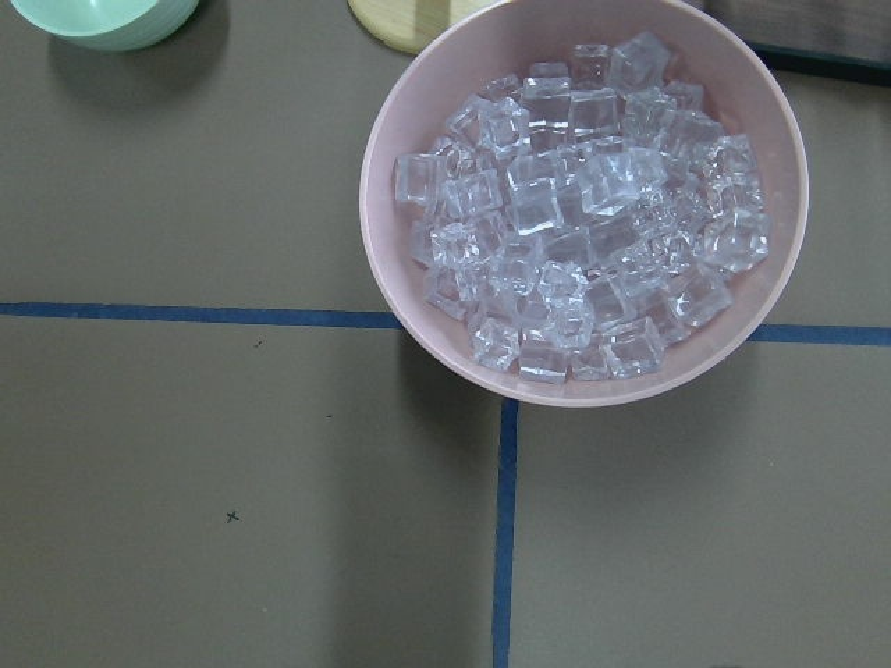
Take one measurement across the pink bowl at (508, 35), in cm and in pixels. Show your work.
Physical size ~ 20.5 cm
Edges: (359, 203), (806, 203)
Size in pixels = 806 - 359 = 447 px
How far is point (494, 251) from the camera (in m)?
0.335
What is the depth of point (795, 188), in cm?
29.4
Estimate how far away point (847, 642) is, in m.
0.345
